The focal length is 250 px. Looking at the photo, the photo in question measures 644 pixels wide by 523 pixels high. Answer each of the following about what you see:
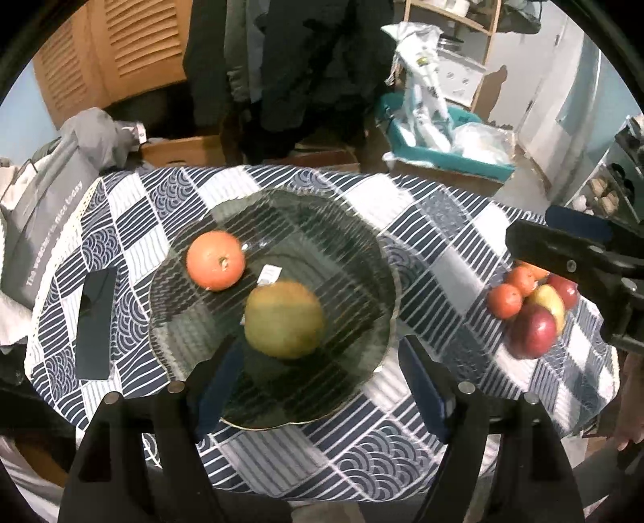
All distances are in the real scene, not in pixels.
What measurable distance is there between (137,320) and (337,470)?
26.9 centimetres

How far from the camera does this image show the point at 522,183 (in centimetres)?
104.4

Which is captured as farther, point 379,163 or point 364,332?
point 379,163

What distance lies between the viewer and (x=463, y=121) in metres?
0.57

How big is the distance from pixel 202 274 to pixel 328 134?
0.68 meters

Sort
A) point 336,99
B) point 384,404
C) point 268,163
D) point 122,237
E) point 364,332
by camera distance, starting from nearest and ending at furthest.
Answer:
point 384,404
point 364,332
point 122,237
point 336,99
point 268,163

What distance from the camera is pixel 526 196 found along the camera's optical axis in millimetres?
988

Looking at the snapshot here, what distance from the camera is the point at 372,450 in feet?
0.59

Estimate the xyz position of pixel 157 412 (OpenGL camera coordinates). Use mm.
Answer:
(-51, -44, -55)

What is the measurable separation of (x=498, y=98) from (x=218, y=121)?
1770 millimetres

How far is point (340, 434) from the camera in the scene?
0.19 metres

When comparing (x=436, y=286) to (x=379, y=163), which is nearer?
(x=436, y=286)

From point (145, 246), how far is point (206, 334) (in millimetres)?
163

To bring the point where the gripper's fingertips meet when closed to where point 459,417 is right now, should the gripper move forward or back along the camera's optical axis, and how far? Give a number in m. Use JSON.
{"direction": "back", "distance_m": 0.072}

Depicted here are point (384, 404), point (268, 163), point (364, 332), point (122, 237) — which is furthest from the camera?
point (268, 163)

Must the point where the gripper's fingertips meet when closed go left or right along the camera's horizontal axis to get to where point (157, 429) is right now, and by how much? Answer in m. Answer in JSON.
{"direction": "left", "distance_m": 0.047}

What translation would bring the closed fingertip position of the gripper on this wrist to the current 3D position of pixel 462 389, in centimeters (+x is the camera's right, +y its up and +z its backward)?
(4.9, -0.6, 6.3)

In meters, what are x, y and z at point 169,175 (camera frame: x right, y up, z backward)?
(-0.238, 0.151, -0.314)

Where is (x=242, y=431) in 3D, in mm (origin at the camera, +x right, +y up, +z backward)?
(-72, -149, -186)

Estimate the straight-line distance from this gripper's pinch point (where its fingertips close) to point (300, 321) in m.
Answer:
0.06

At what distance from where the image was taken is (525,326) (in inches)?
8.30

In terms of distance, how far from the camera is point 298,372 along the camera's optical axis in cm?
22.3

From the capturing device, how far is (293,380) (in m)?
0.22

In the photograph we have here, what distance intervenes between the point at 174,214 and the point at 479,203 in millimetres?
460

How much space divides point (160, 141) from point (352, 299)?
0.83 meters

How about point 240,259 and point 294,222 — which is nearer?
point 240,259

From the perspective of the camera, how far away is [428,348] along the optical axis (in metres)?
0.22
